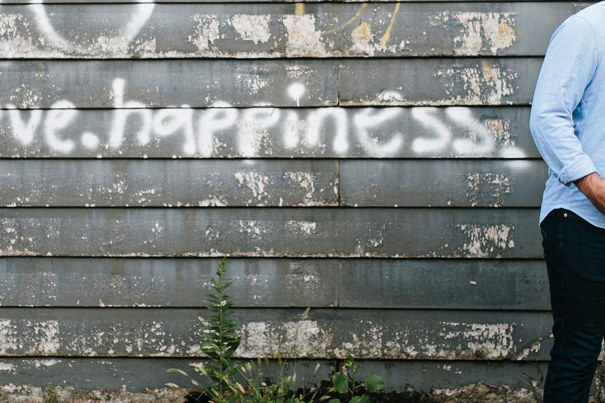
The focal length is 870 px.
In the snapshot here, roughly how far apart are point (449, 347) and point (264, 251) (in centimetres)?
80

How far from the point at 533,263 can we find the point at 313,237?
85 cm

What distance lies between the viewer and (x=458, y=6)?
3.27 meters

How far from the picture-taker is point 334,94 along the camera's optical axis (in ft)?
10.9

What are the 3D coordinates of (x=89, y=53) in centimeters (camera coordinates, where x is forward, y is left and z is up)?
(339, 83, 58)

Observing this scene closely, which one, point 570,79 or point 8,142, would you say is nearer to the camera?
point 570,79

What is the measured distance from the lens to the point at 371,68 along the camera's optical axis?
3.31m

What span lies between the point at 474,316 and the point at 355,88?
990mm

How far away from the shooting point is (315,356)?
3.48 metres

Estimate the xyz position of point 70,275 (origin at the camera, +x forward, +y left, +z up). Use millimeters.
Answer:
(3506, 909, -283)

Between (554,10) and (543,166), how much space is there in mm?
598

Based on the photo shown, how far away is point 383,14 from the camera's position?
3297 mm

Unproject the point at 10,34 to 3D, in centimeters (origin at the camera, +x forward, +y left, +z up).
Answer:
(340, 114, 66)

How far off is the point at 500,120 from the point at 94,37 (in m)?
1.60

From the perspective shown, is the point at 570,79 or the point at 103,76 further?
the point at 103,76

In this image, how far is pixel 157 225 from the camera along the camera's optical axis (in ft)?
11.3

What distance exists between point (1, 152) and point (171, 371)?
1.08 metres

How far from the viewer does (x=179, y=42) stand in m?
3.36

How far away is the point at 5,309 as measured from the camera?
354 centimetres

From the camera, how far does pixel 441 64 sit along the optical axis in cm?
329

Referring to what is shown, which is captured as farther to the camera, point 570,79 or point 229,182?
point 229,182
